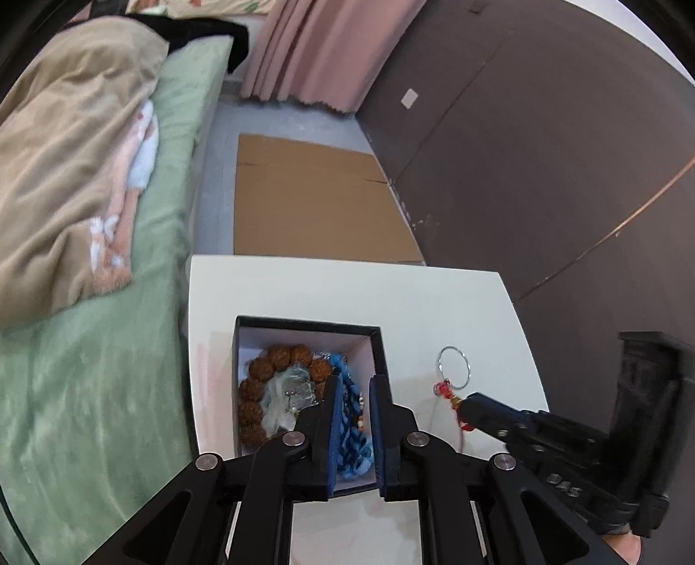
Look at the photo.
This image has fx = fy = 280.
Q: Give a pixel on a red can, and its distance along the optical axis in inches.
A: not in this picture
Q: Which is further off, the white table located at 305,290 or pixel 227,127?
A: pixel 227,127
